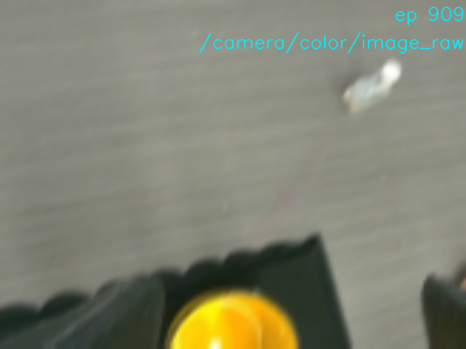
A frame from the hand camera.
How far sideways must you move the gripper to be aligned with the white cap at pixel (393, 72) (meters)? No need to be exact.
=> right: 0.08
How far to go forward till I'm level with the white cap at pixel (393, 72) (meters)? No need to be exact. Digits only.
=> 0.27
